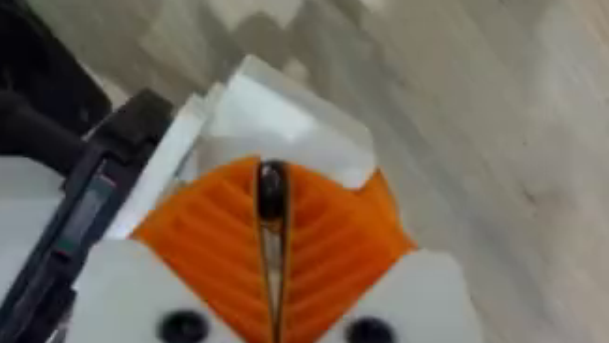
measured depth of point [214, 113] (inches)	8.3
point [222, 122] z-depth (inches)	8.5
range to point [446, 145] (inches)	15.1
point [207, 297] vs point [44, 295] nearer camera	point [207, 297]
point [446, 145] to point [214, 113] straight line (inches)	8.0
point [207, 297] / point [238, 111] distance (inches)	3.9
